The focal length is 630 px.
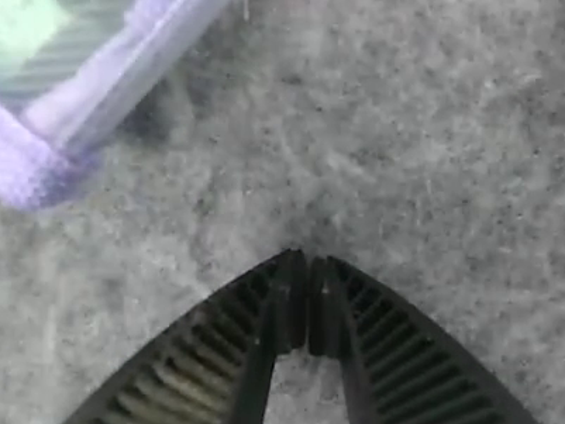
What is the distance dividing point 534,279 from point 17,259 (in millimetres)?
99

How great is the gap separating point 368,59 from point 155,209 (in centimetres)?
5.0

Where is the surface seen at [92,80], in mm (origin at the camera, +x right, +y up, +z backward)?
(-27, 19, -94)

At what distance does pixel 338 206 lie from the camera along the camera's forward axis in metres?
0.123

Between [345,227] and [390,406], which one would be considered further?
[345,227]

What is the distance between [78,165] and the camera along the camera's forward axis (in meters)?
0.098

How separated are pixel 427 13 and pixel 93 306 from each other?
8.5cm

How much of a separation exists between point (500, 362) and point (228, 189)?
63mm

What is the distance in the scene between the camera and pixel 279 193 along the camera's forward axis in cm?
12.4

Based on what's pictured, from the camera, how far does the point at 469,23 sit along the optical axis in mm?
119

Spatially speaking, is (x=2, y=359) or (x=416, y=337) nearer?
(x=416, y=337)

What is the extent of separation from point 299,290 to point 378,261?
0.65 inches

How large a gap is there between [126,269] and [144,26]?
52 millimetres

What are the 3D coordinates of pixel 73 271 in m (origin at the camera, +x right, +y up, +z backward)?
(-0.039, -0.011, -0.128)

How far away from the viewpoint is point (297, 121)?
12.3cm

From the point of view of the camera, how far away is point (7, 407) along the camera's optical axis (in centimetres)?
13.1

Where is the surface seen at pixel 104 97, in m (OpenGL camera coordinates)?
(-0.025, 0.016, -0.095)

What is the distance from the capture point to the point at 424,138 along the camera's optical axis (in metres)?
0.121

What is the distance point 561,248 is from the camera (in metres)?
0.120

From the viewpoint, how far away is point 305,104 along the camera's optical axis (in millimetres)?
122

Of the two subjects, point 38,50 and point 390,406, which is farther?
point 38,50
